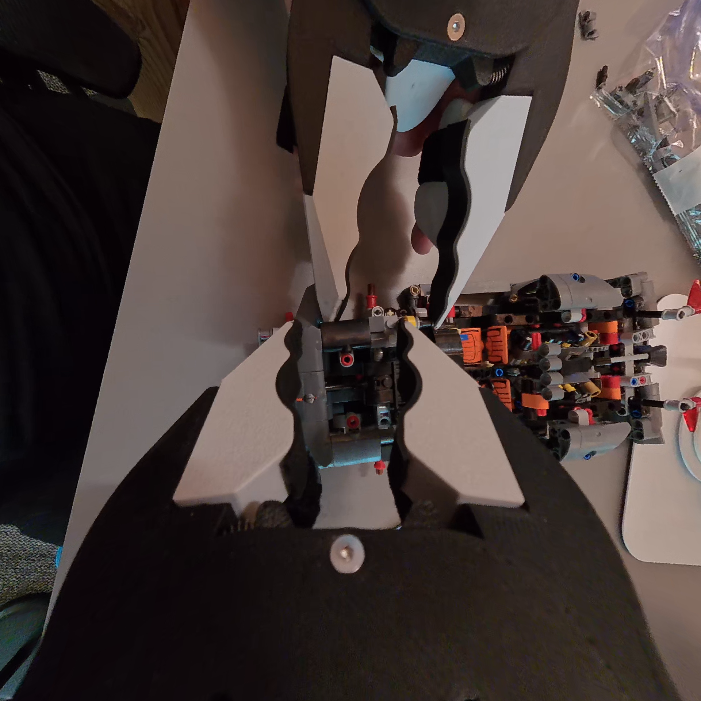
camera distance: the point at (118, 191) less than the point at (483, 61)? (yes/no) No
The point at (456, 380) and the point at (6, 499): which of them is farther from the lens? The point at (6, 499)
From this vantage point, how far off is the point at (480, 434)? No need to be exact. 8 cm
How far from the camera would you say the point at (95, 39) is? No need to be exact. 30 cm
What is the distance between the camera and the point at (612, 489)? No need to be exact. 24 cm
